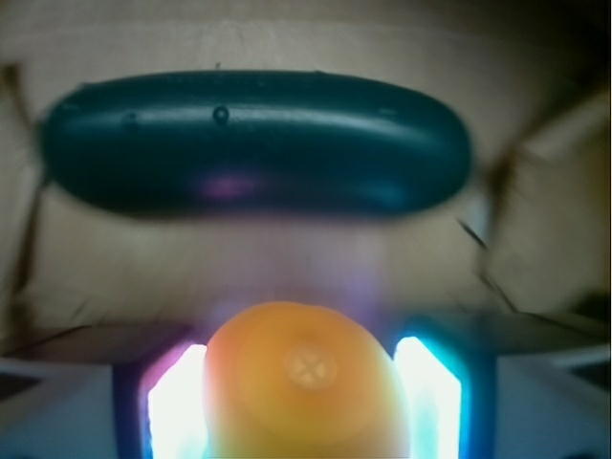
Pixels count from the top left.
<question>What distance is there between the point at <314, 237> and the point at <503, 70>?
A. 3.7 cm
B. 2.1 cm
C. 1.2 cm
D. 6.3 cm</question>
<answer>D</answer>
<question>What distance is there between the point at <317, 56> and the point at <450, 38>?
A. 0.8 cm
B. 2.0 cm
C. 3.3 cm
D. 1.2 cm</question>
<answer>C</answer>
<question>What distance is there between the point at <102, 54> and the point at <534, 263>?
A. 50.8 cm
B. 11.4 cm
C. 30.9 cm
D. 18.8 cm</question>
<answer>B</answer>
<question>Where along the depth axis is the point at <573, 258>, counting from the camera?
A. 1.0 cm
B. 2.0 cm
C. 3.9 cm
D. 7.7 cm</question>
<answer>D</answer>
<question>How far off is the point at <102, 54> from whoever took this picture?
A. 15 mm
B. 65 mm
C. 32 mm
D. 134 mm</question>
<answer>B</answer>
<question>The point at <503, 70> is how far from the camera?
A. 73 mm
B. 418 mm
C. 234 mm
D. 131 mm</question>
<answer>A</answer>
